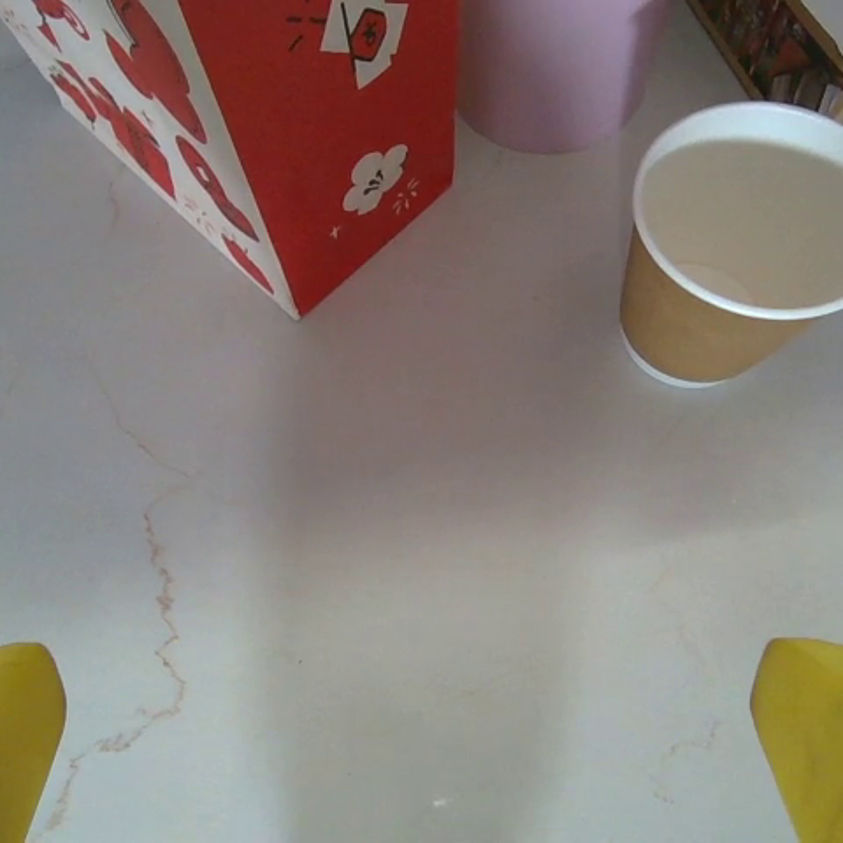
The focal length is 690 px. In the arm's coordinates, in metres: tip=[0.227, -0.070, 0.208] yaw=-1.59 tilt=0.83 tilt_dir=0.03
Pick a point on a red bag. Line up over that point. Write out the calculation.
Red bag: at (290, 123)
Where the gripper would land: (437, 692)
Error right in the image: about -0.041 m
Error up in the image: about 0.179 m
Image right, in the arm's axes = (cos(yaw), sin(yaw)) = (cos(-1.59), sin(-1.59)) = (-0.019, -1.000)
Image up, in the arm's axes = (-sin(yaw), cos(yaw)) = (1.000, -0.019)
Move = error right * image right + error up * image up = -0.041 * (-0.019, -1.000) + 0.179 * (1.000, -0.019) = (0.180, 0.038) m
Target = tip + move = (0.227, -0.070) + (0.180, 0.038) = (0.407, -0.032) m
Length of the move = sqrt(0.180^2 + 0.038^2) = 0.184 m
Lined up before the move (within 0.02 m)? 0.184 >= 0.02, so no
